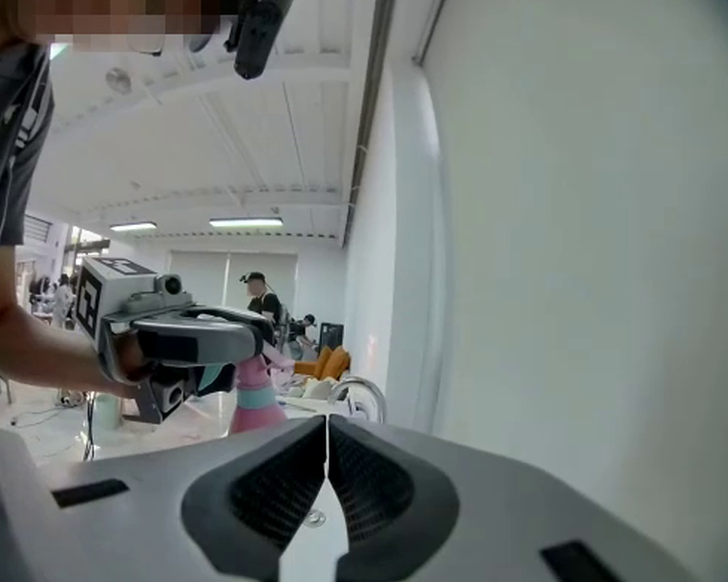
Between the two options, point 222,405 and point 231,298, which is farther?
point 231,298

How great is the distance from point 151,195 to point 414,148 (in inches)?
152.64

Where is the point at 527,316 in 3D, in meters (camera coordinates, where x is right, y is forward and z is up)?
(0.335, 0.416, -0.048)

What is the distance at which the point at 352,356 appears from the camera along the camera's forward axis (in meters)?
1.978

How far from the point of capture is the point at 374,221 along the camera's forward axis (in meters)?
1.328

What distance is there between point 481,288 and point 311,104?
1955mm

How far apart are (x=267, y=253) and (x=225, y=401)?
2.740 meters

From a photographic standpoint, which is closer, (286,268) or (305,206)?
(305,206)

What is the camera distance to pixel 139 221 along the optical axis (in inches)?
111.68

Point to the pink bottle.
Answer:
(252, 399)

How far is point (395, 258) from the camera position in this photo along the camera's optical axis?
2.573 feet

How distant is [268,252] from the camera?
13.084 feet

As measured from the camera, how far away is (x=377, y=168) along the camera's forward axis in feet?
4.291

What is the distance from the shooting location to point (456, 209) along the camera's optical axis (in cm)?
72.7

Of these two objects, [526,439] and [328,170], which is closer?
[526,439]

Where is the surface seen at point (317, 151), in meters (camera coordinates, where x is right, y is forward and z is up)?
(-0.451, 2.145, 1.485)

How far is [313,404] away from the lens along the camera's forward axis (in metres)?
0.906

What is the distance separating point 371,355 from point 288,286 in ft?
10.816
